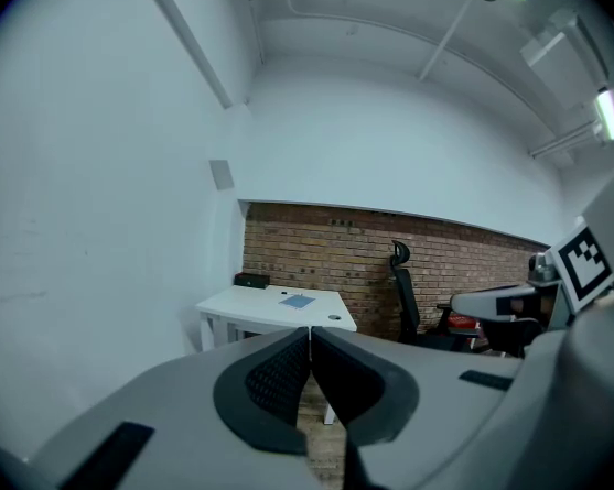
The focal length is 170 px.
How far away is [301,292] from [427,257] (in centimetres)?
114.4

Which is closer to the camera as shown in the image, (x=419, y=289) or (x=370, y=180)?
(x=370, y=180)

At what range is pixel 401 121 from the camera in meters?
1.158

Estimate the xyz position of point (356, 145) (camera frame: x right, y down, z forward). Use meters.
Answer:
(0.388, -0.781, 1.168)

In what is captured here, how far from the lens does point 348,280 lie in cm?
131.1

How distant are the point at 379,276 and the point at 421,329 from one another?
0.711m

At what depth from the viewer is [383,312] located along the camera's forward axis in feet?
4.247

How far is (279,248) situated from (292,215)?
290 mm

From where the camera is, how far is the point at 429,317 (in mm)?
1279

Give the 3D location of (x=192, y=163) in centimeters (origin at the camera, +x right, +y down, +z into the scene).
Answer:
(-68.8, -49.2, 82.8)

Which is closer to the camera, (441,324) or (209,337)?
(209,337)

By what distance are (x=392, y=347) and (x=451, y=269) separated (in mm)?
1812

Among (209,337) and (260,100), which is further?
(260,100)

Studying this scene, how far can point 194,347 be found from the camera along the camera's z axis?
0.902 metres

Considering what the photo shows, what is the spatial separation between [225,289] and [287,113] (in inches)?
58.47

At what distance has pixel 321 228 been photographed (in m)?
1.331

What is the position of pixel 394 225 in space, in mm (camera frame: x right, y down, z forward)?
(739, -170, 1315)

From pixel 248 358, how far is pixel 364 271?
135.0cm

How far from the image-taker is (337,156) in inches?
46.13

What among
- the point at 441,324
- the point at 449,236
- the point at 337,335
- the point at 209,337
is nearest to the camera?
the point at 337,335

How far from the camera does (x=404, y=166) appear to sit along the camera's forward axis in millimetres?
1162

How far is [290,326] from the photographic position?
71.3cm

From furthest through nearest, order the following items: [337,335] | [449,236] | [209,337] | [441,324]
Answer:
[449,236]
[441,324]
[209,337]
[337,335]
